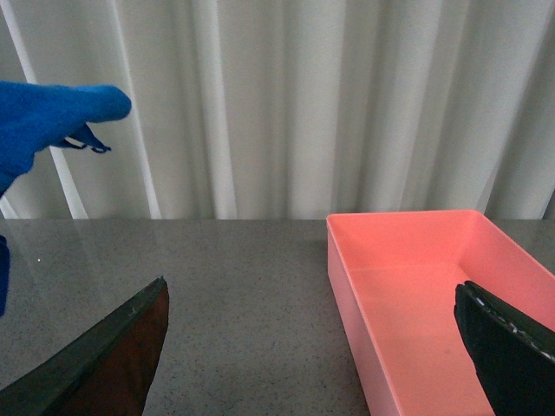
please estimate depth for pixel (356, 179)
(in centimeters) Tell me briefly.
72.6 cm.
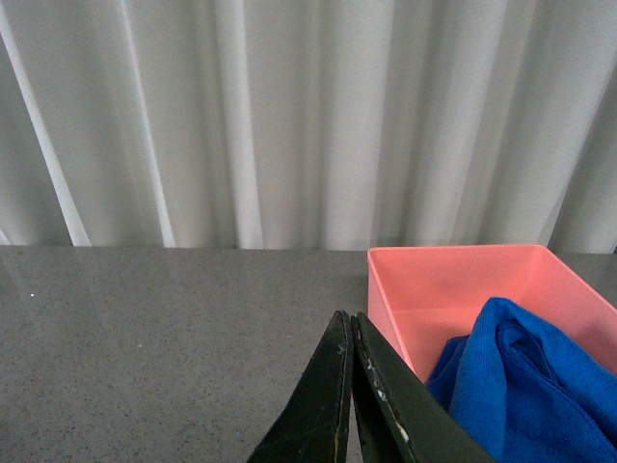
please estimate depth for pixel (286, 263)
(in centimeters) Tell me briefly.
64.7 cm.
